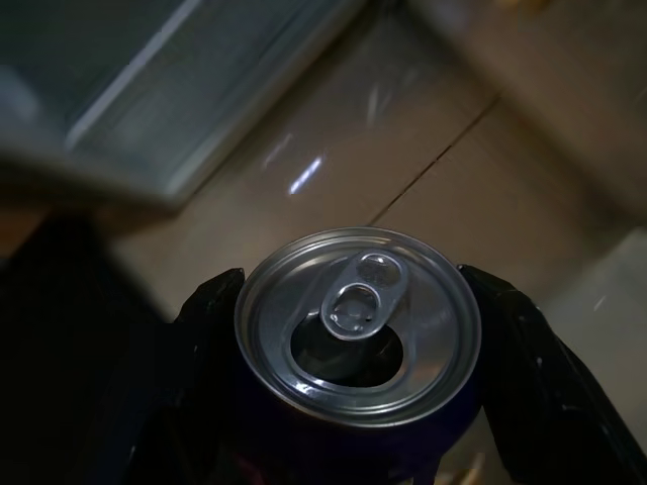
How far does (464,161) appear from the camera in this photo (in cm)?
68.8

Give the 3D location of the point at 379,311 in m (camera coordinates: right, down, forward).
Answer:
(0.010, 0.014, 0.081)

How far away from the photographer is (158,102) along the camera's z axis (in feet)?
1.671

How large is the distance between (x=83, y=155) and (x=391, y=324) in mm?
490

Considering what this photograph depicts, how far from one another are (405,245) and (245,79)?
1.927 feet

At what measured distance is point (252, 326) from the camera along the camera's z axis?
0.082 meters

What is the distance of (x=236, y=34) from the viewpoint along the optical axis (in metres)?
0.517

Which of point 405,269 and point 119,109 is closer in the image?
point 405,269

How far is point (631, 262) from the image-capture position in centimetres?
65.4

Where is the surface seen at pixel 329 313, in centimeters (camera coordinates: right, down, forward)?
(0.0, 1.4, 8.1)

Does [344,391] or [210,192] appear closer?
[344,391]

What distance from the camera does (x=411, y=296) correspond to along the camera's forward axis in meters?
0.087

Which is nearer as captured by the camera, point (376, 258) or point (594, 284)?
point (376, 258)

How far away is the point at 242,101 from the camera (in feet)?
2.107

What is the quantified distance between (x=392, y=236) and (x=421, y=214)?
609mm

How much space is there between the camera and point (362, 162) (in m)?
0.699
